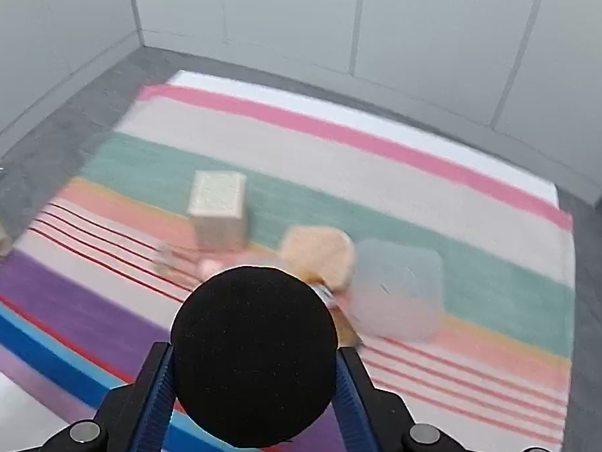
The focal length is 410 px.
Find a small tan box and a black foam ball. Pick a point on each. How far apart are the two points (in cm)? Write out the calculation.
Small tan box: at (219, 192), depth ~ 34.5 cm
Black foam ball: at (253, 336), depth ~ 11.5 cm
Offset across the image ~ 7.8 cm
Depth offset = 34.5 - 11.5 = 23.0 cm
Distance = sqrt(offset across the image**2 + depth offset**2) = sqrt(7.8**2 + 23.0**2) = 24.3 cm
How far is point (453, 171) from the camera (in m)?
0.423
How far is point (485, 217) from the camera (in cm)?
38.4
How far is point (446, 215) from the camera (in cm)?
38.8
